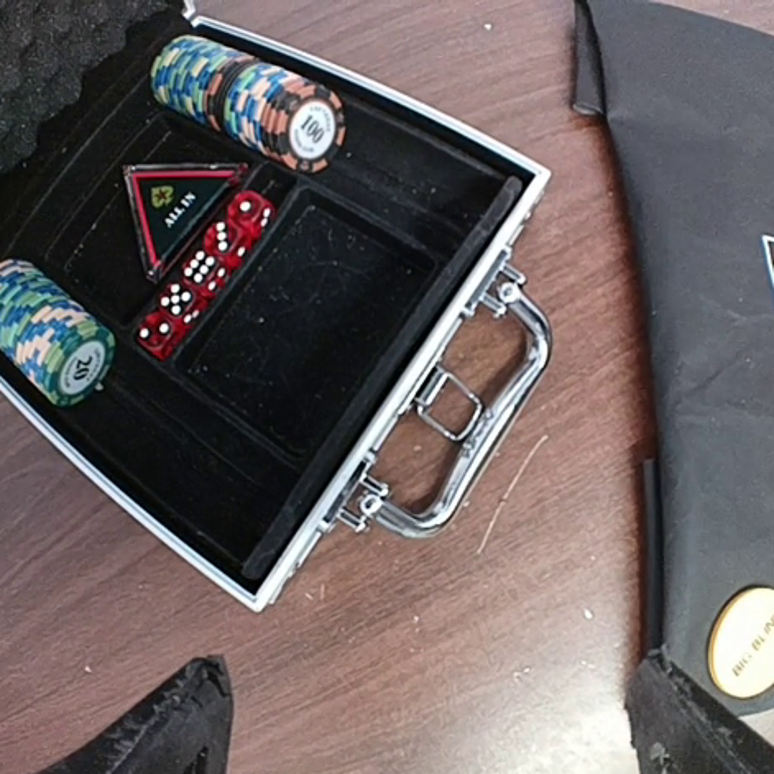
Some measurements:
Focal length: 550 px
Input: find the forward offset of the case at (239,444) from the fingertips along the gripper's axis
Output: 13cm.
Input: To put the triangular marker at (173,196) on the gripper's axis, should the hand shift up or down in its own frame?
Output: Up.
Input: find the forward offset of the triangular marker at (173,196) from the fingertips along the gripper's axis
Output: 18cm.
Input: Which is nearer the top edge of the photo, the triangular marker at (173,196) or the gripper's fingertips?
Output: The triangular marker at (173,196).
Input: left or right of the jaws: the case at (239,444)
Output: Left.
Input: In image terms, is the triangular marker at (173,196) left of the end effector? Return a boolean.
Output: True
